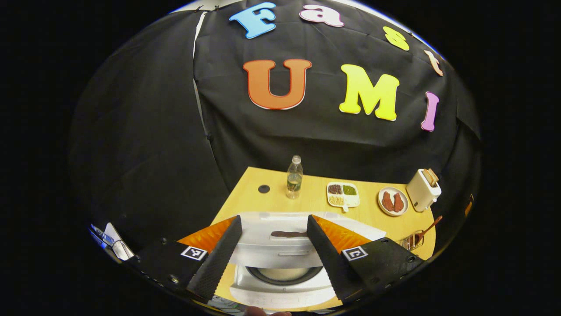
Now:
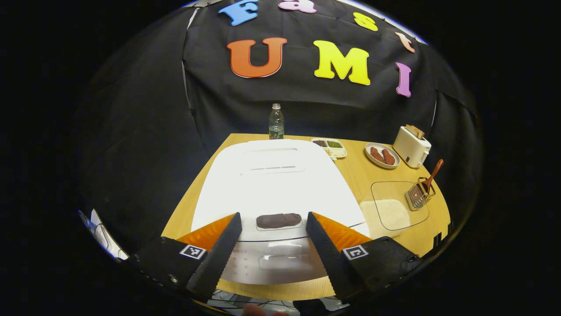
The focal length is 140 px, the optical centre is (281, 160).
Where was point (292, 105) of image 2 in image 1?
[313, 143]
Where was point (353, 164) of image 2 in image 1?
[362, 213]
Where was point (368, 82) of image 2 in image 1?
[394, 117]
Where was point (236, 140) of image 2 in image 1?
[254, 174]
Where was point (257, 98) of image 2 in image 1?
[276, 133]
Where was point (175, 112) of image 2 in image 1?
[190, 139]
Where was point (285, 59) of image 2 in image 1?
[309, 88]
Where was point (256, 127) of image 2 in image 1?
[275, 163]
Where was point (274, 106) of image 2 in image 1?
[294, 159]
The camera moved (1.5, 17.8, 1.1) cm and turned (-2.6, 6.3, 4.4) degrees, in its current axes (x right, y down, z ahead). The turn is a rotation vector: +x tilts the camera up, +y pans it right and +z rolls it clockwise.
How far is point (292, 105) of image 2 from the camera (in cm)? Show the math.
In image 1: (313, 143)
Lens distortion: too large to triangulate
Depth ≈ 66.7 cm
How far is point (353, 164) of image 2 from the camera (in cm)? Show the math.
In image 1: (362, 213)
Lens distortion: too large to triangulate
Depth ≈ 48.4 cm
